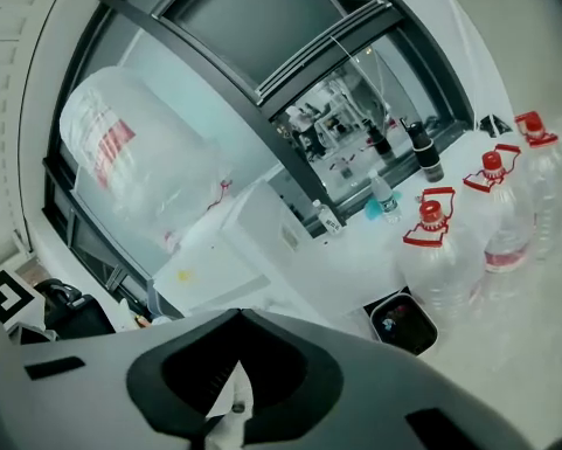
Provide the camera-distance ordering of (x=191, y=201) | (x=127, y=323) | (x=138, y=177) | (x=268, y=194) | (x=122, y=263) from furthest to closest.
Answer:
(x=122, y=263) → (x=127, y=323) → (x=268, y=194) → (x=191, y=201) → (x=138, y=177)

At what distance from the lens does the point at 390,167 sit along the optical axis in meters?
0.901

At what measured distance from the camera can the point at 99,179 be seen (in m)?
0.251

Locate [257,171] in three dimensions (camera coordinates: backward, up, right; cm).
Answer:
(-90.1, 28.4, -11.7)

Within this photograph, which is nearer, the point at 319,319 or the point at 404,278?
the point at 319,319

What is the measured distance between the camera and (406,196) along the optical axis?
724mm

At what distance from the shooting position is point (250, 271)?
27.2 centimetres

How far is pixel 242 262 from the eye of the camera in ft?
0.867

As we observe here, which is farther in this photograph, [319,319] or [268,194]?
[268,194]

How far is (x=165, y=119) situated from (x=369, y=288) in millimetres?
903

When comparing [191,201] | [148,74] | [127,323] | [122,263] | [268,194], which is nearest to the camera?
[191,201]

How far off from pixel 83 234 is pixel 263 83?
243.1 cm

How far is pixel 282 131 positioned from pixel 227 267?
72.9 centimetres

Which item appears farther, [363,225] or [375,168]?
[375,168]

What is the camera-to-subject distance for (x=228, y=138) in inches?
32.42

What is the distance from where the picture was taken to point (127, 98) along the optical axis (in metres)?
0.231

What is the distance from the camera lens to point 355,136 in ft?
3.141

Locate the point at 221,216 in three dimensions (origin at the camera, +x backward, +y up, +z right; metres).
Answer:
(-0.301, 0.015, -0.105)

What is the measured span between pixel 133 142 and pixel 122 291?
2.495 m

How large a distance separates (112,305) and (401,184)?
305.1 centimetres

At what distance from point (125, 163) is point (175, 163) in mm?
100

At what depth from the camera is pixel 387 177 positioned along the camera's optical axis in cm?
86.6

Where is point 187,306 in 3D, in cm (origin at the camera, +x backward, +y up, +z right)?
(-34.1, -18.9, -20.6)
